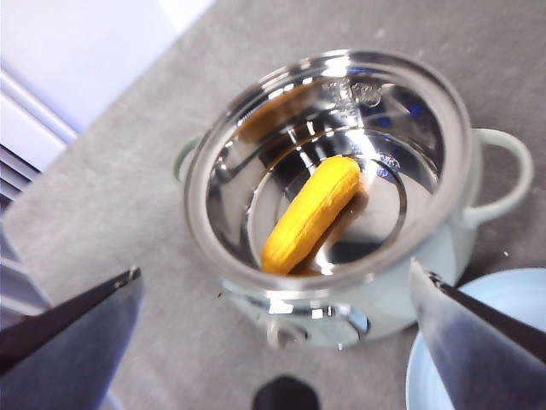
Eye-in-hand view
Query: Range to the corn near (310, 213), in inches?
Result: about 13.4 inches
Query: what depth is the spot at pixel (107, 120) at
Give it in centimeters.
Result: about 71.5 centimeters
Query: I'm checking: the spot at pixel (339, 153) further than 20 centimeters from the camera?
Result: yes
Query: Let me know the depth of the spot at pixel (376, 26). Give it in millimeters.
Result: about 579 millimeters
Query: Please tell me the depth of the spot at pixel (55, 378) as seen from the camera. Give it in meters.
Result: about 0.084 meters
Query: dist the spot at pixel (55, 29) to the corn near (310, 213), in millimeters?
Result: about 1164 millimeters
